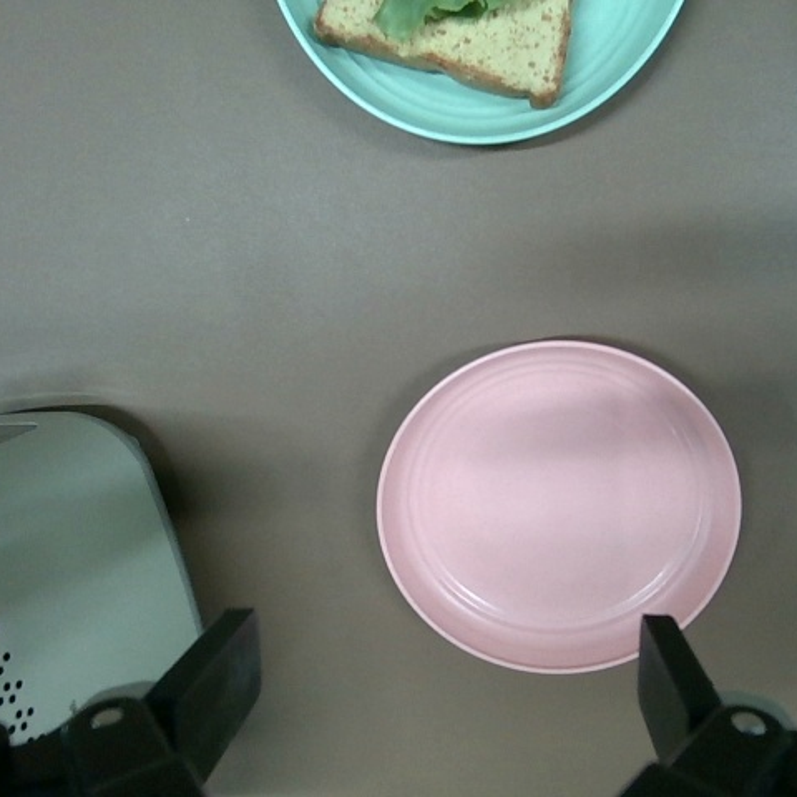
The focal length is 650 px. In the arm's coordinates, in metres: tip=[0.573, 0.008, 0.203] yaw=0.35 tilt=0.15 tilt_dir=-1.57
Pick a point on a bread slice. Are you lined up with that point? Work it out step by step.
Bread slice: at (510, 50)
Going straight down, the gripper lands at: (491, 433)
Error right in the image ≈ 0.015 m
Error up in the image ≈ 0.189 m
Image right, in the arm's axes = (cos(yaw), sin(yaw)) = (cos(0.35), sin(0.35)) = (0.939, 0.343)
Image up, in the arm's axes = (-sin(yaw), cos(yaw)) = (-0.343, 0.939)
Move = error right · image right + error up · image up = 0.015 · (0.939, 0.343) + 0.189 · (-0.343, 0.939) = (-0.051, 0.183) m
Goal = tip + move = (0.573, 0.008) + (-0.051, 0.183) = (0.522, 0.191) m
Distance to move = √((-0.051)² + 0.183²) = 0.190 m
Lined up (within 0.02 m)? 0.190 ≥ 0.02, so no
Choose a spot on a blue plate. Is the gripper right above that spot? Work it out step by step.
Blue plate: at (616, 34)
Going straight down, the gripper lands at: (491, 433)
Error right in the image ≈ 0.065 m
Error up in the image ≈ 0.199 m
Image right, in the arm's axes = (cos(yaw), sin(yaw)) = (cos(0.35), sin(0.35)) = (0.939, 0.343)
Image up, in the arm's axes = (-sin(yaw), cos(yaw)) = (-0.343, 0.939)
Move = error right · image right + error up · image up = 0.065 · (0.939, 0.343) + 0.199 · (-0.343, 0.939) = (-0.007, 0.209) m
Goal = tip + move = (0.573, 0.008) + (-0.007, 0.209) = (0.566, 0.217) m
Distance to move = √((-0.007)² + 0.209²) = 0.209 m
Lined up (within 0.02 m)? 0.209 ≥ 0.02, so no
